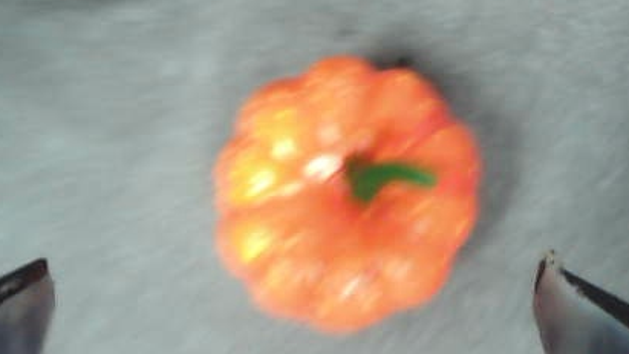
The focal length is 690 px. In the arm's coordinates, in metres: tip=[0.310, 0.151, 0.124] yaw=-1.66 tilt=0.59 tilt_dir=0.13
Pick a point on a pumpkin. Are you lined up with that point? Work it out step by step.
Pumpkin: pixel (346, 190)
Going straight down, the gripper lands at: (325, 280)
Offset right in the image ≈ 0.006 m
Offset up in the image ≈ 0.025 m
Image right, in the arm's axes = (cos(yaw), sin(yaw)) = (cos(-1.66), sin(-1.66)) = (-0.089, -0.996)
Image up, in the arm's axes = (-sin(yaw), cos(yaw)) = (0.996, -0.089)
Move = offset right × image right + offset up × image up = 0.006 × (-0.089, -0.996) + 0.025 × (0.996, -0.089) = (0.024, -0.008) m
Target = tip + move = (0.310, 0.151) + (0.024, -0.008) = (0.334, 0.143) m
Distance to move = √(0.024² + (-0.008)²) = 0.025 m
Lined up (within 0.02 m)? 0.025 ≥ 0.02, so no
